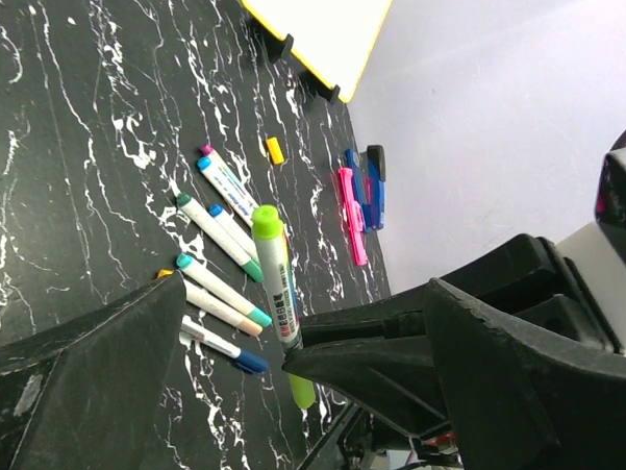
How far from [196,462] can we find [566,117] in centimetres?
72.2

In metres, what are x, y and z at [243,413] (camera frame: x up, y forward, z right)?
(-0.155, 0.353, -0.061)

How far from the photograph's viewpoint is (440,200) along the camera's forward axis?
765 millimetres

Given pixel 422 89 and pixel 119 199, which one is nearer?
pixel 119 199

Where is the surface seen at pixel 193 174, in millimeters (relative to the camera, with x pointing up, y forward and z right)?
(53, 358, -106)

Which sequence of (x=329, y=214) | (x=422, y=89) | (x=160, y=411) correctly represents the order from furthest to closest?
(x=422, y=89), (x=329, y=214), (x=160, y=411)

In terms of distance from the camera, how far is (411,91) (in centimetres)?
76.8

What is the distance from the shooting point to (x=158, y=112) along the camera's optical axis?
13.25 inches

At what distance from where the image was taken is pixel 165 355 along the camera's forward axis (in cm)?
13.0

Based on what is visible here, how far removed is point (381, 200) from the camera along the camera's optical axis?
2.302 feet

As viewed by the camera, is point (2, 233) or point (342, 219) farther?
point (342, 219)

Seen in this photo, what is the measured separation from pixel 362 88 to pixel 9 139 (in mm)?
681

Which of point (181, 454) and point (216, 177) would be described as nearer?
point (181, 454)

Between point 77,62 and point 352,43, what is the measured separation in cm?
45.5

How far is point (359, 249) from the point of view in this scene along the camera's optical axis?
666mm

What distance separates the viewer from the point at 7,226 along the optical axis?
21.7 cm

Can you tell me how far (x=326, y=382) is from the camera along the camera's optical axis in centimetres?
19.2

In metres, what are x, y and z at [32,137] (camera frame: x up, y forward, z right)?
(0.059, 0.239, -0.167)

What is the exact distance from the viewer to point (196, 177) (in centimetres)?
36.0

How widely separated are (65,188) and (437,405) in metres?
0.246

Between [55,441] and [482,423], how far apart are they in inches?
3.62

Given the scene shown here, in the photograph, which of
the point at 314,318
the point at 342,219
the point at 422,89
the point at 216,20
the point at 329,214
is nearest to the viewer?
the point at 314,318

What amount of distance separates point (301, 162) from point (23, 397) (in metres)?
0.508
